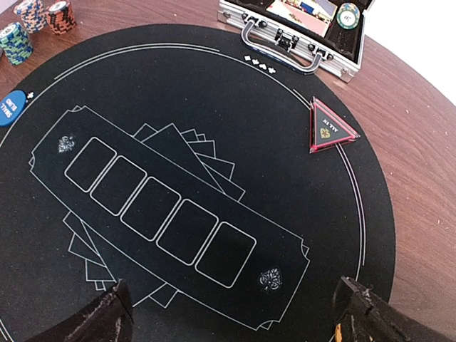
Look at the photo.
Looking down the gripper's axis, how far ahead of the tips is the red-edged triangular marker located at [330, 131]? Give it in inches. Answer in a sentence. Looking down the gripper's axis, the fingertips are behind the red-edged triangular marker located at [330, 131] by 6.9 inches.
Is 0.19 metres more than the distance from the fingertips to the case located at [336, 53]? no
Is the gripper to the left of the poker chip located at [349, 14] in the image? yes
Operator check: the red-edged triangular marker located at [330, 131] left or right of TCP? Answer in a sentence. From the hand's current position, the red-edged triangular marker located at [330, 131] is to the right.
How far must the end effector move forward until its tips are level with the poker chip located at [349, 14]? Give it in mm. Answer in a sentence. The remaining forward travel before the fingers are even with the poker chip located at [349, 14] is 342 millimetres.
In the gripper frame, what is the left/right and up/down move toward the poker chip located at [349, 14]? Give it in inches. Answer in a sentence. To line the gripper up with the poker chip located at [349, 14] in its own frame, it should move 7.9 inches right and 7.9 inches up.
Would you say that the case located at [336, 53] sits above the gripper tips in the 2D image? Yes.
